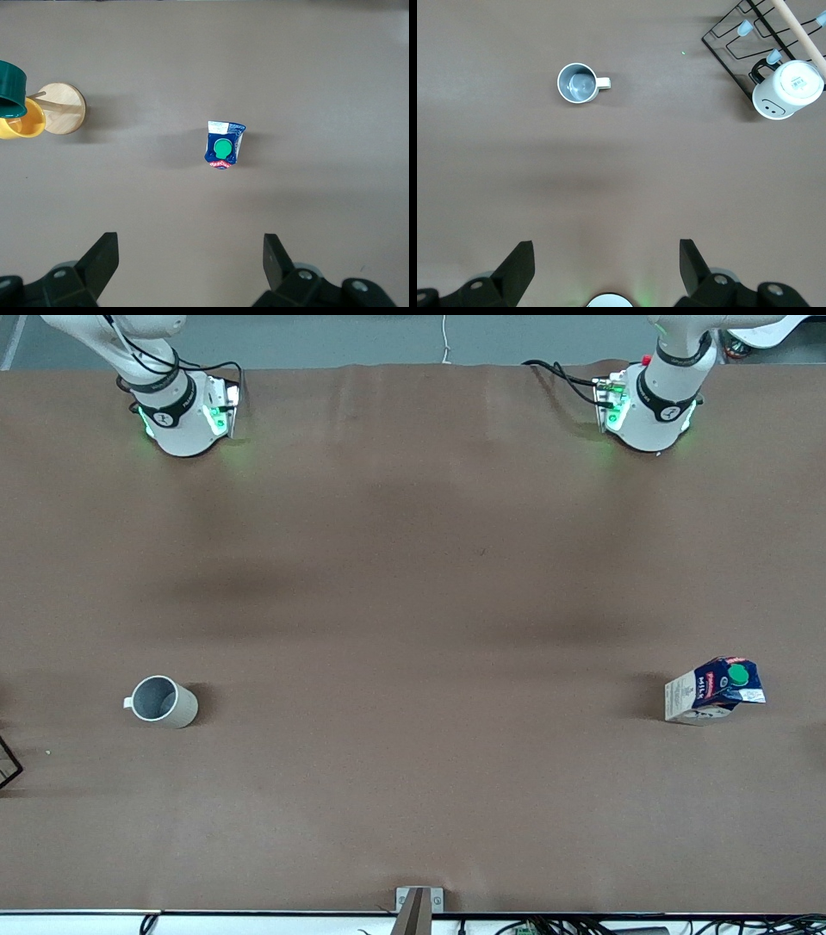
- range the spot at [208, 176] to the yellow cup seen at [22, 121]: 0.419 meters
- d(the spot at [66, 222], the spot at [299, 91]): 0.692 meters
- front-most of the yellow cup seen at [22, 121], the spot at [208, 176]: the yellow cup seen at [22, 121]
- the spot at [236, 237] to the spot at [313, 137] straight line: 0.327 meters
